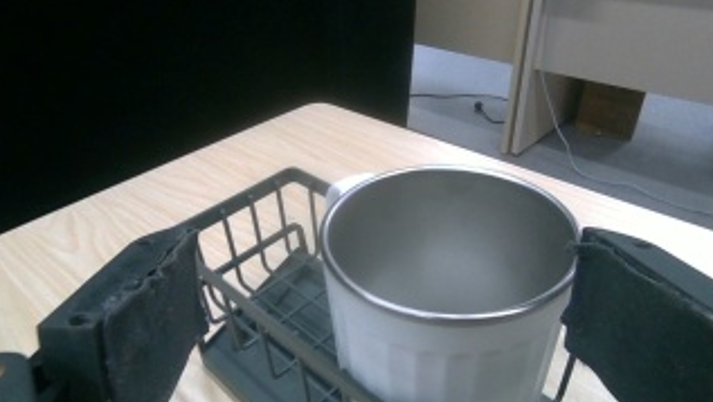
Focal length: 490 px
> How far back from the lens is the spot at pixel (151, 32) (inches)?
38.5 inches or so.
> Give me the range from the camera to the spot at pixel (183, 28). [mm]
Looks like 1030 millimetres.
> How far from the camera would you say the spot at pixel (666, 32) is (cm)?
Depth: 135.6 centimetres.
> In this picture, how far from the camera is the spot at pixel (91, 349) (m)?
It's roughly 0.060 metres from the lens.
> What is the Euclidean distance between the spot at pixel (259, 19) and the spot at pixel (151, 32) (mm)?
That's roughly 293 millimetres.
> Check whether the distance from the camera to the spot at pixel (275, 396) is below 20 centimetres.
No
